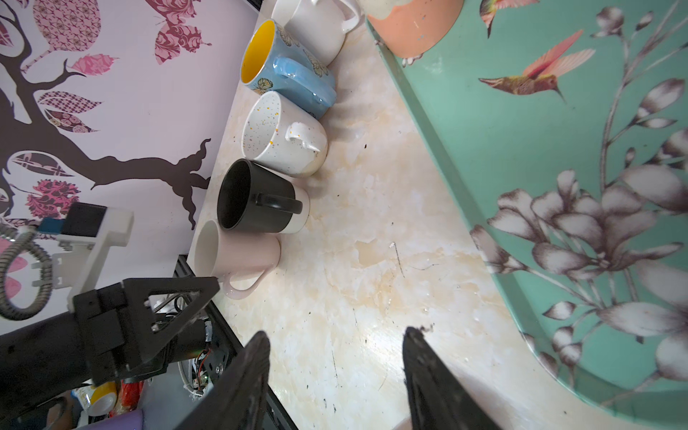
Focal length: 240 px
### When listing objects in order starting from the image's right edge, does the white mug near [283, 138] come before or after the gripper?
after

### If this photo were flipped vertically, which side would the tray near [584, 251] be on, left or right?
right

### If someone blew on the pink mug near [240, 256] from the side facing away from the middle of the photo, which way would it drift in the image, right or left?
right

